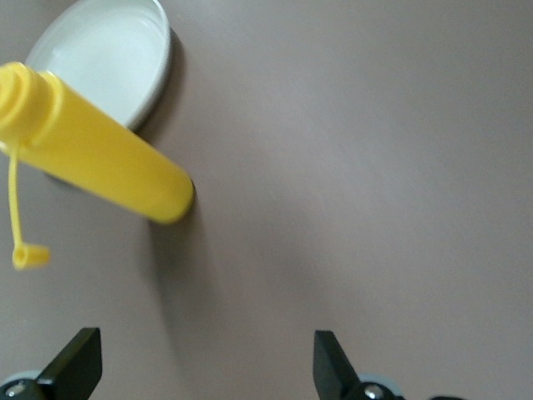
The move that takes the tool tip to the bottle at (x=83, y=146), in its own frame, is 3.0 in to the left, 3.5 in up and 2.2 in forward.
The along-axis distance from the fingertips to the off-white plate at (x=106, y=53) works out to 9.1 in.
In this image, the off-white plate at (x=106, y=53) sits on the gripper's left.
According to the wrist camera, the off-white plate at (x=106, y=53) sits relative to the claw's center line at 7.5 in up.
